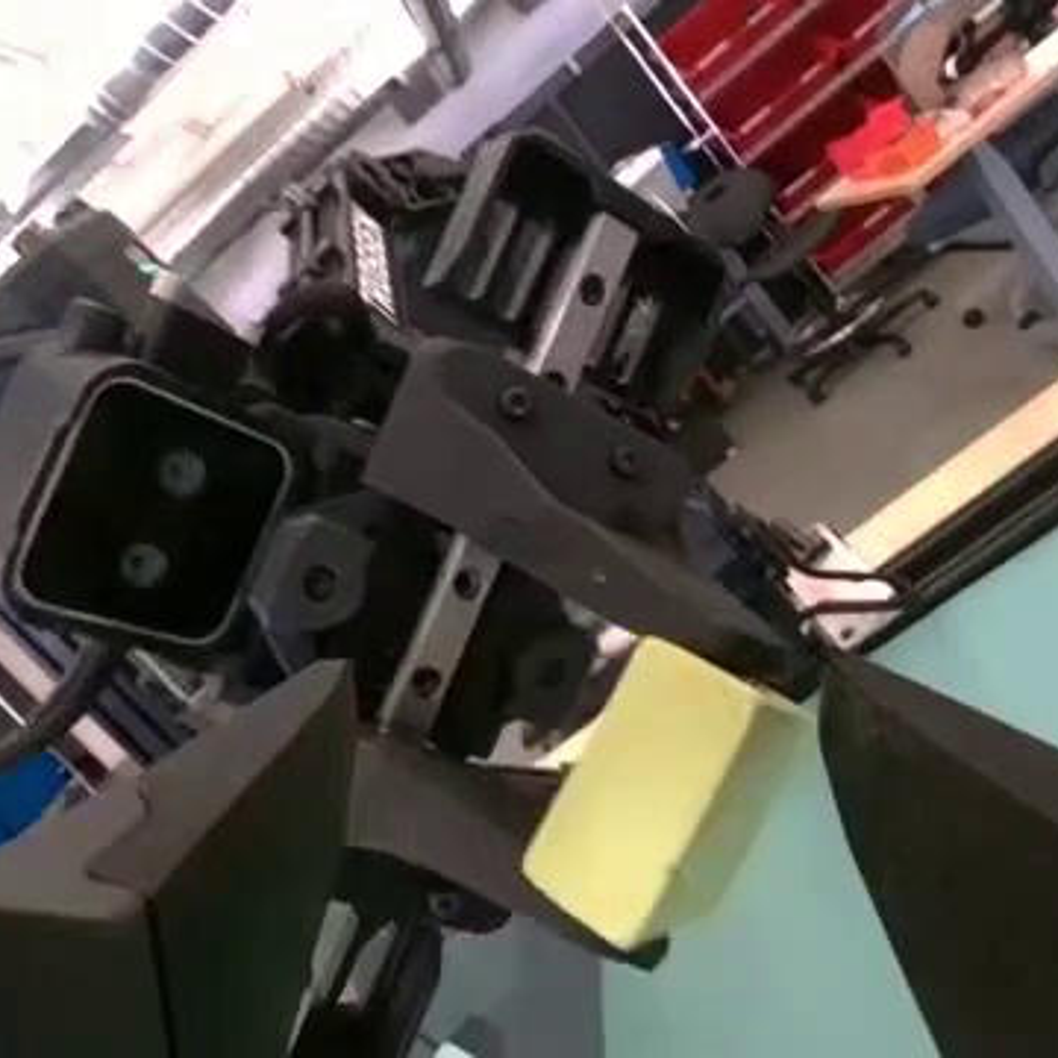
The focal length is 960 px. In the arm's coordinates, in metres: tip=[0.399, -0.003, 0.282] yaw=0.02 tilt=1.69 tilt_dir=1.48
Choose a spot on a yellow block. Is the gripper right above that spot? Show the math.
Yellow block: at (662, 789)
Going straight down, the gripper lands at: (659, 784)
Gap right in the image ≈ 0.000 m
Gap up in the image ≈ 0.000 m
Image right, in the arm's axes = (cos(yaw), sin(yaw)) = (cos(0.02), sin(0.02)) = (1.000, 0.020)
Image up, in the arm's axes = (-sin(yaw), cos(yaw)) = (-0.020, 1.000)
Move = gap right * image right + gap up * image up = 0.000 * (1.000, 0.020) + 0.000 * (-0.020, 1.000) = (0.000, 0.000) m
Target = tip + move = (0.399, -0.003) + (0.000, 0.000) = (0.399, -0.003) m
Length of the move = sqrt(0.000^2 + 0.000^2) = 0.000 m
Lined up (within 0.02 m)? 0.000 < 0.02, so yes
